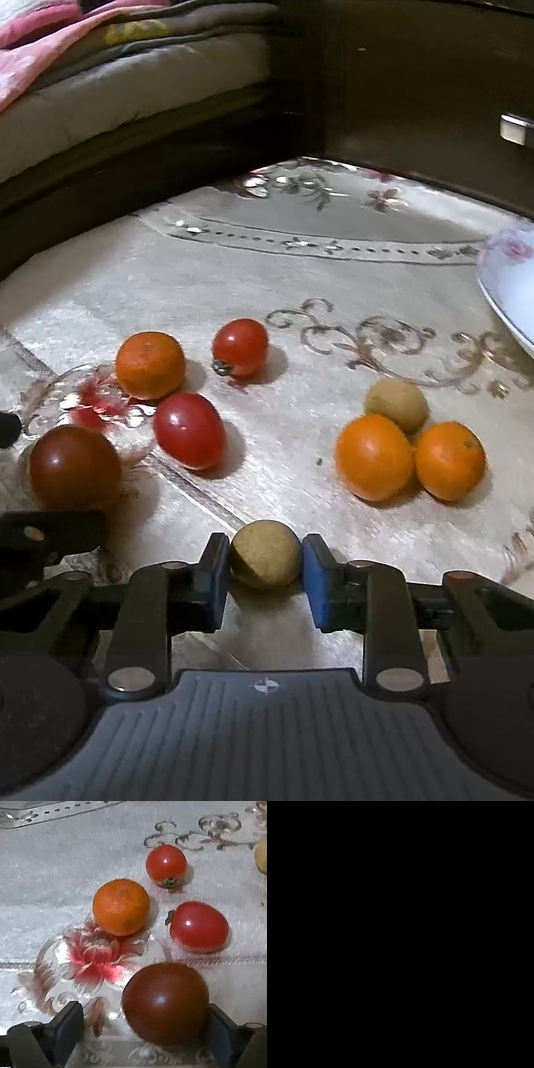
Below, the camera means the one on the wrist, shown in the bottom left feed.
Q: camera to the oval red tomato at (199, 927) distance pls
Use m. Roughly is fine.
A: ~0.17 m.
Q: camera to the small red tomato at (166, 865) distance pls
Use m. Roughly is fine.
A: ~0.20 m.
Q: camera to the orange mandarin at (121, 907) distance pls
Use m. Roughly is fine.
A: ~0.17 m.
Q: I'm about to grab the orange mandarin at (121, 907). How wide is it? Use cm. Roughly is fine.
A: ~3 cm.
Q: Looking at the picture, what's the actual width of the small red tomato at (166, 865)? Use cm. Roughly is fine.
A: ~3 cm.
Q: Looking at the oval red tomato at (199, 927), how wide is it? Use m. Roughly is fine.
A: ~0.04 m.
